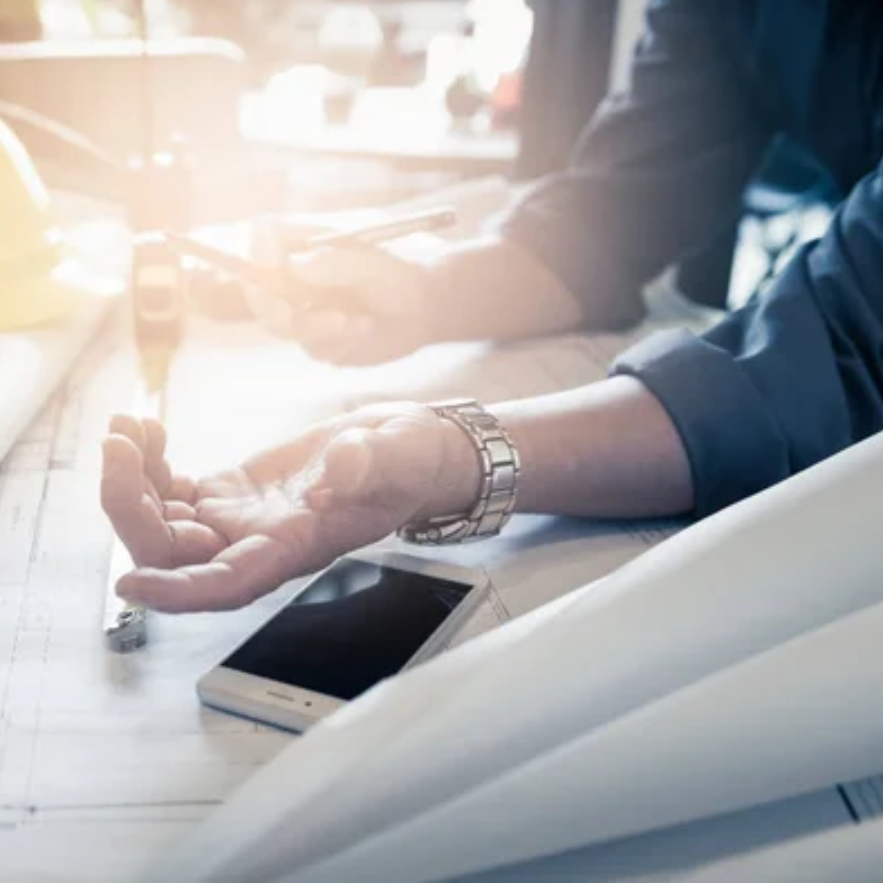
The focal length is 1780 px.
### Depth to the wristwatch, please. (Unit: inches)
~36.1 in

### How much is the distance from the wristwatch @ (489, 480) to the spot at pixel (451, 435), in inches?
~1.2 in

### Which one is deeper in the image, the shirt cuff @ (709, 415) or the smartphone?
The shirt cuff

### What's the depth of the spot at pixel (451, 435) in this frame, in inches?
~36.2 in

